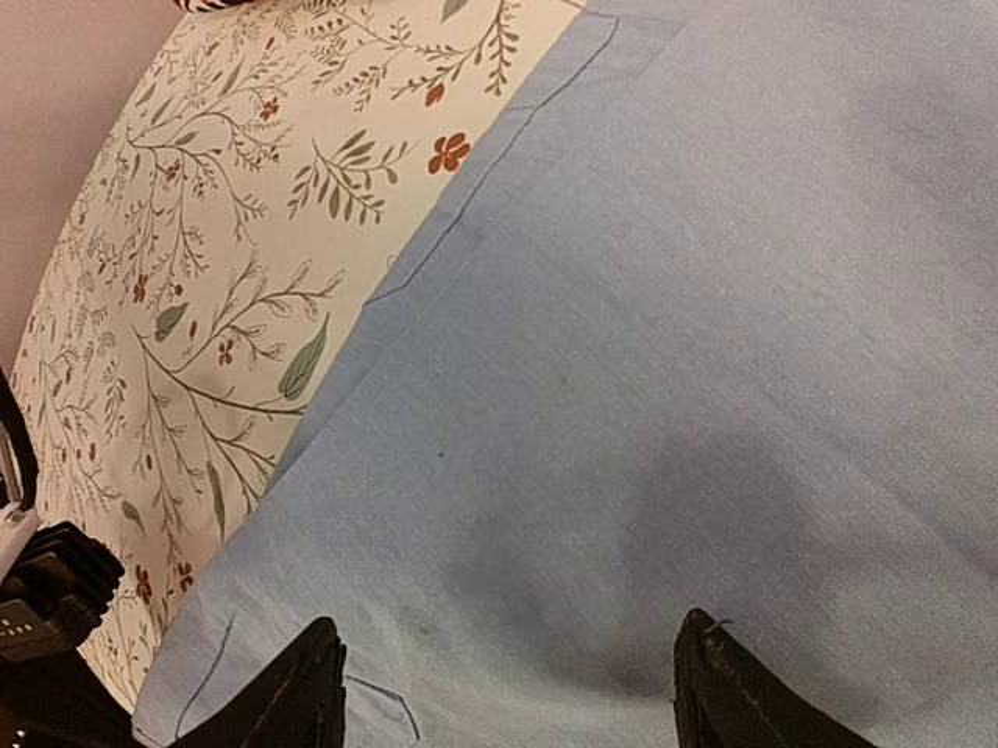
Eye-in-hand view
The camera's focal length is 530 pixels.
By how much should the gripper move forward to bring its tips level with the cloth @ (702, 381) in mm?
41 millimeters
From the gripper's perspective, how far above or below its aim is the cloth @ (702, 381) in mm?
Up by 36 millimeters
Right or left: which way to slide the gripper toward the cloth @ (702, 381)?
Right
